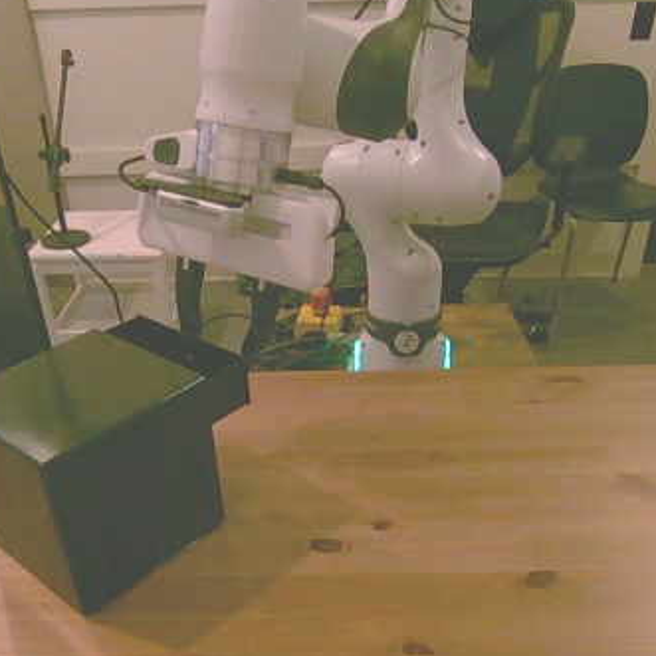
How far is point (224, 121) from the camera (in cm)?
63.3
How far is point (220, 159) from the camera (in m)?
0.65
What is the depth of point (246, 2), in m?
0.60
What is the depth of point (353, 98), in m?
0.67
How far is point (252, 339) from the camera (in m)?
0.72
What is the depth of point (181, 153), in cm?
67.2
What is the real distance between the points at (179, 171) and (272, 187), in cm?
8.6
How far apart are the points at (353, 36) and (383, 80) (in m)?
0.05
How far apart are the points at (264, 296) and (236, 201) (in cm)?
8.6
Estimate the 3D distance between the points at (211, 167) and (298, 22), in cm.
13.1
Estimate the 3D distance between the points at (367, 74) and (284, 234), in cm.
15.3
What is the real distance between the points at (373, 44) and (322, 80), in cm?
5.2
